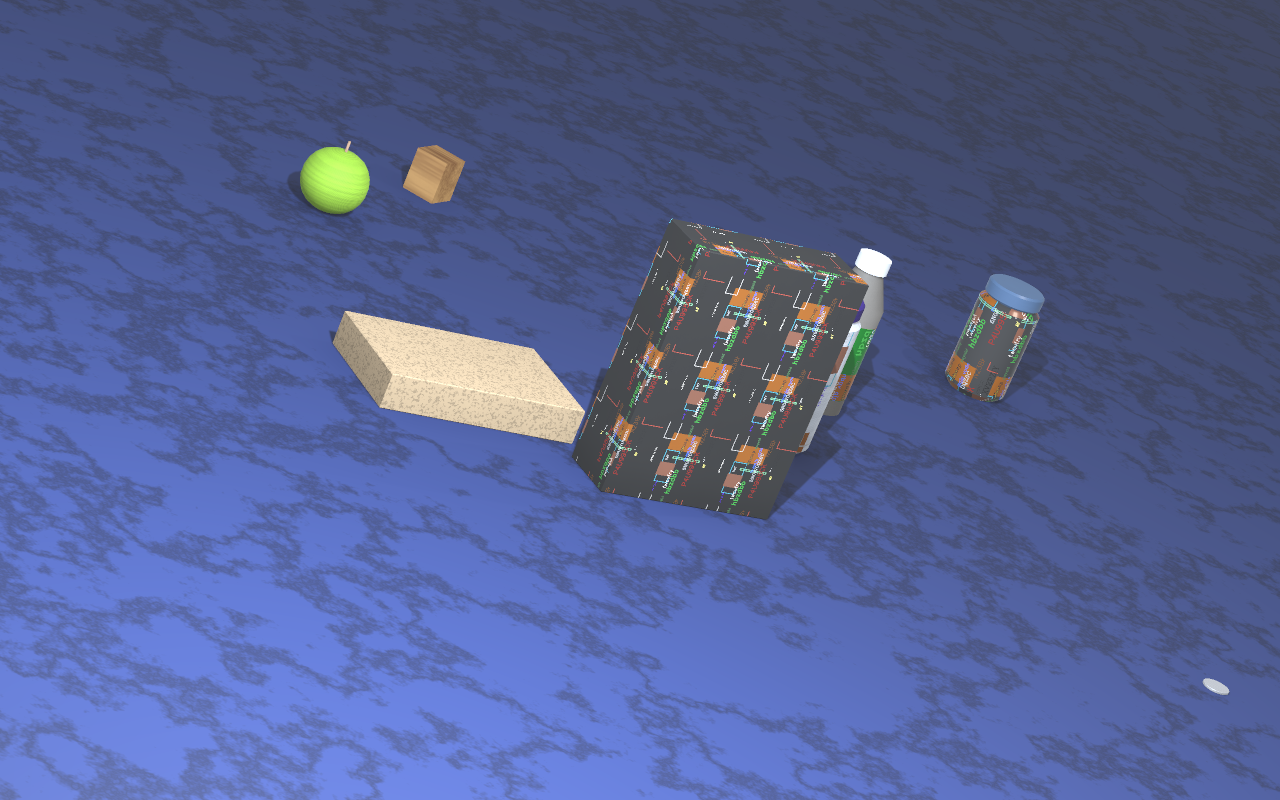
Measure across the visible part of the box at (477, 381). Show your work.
True size ≈ 19.4 cm
Opposite edges: (341, 354), (577, 402)
Size in pixels = √((577 - 341)² + (402 - 354)²) = 241 px
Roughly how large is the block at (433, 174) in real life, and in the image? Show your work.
True size ≈ 4.9 cm
Opposite edges: (424, 198), (443, 149)
Size in pixels = √((443 - 424)² + (198 - 149)²) = 53 px
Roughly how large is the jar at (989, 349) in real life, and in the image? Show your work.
True size ≈ 11.8 cm
Opposite edges: (969, 395), (1021, 280)
Size in pixels = √((1021 - 969)² + (395 - 280)²) = 126 px
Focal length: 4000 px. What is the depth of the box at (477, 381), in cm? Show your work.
Distance = focal length × true size / size in pixels = 4000 × 19.4 / 241 = 322.0 cm
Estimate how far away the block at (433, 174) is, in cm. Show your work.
Distance = focal length × true size / size in pixels = 4000 × 4.9 / 53 = 369.8 cm
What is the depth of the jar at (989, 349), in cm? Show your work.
Distance = focal length × true size / size in pixels = 4000 × 11.8 / 126 = 374.6 cm
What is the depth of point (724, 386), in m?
3.171
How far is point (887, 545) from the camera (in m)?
3.309
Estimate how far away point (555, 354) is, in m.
3.424
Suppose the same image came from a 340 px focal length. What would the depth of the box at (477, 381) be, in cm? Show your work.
Distance = focal length × true size / size in pixels = 340 × 19.4 / 241 = 27.4 cm
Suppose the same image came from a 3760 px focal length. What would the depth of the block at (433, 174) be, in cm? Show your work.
Distance = focal length × true size / size in pixels = 3760 × 4.9 / 53 = 347.6 cm
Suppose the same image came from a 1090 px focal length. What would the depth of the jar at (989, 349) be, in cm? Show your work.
Distance = focal length × true size / size in pixels = 1090 × 11.8 / 126 = 102.1 cm
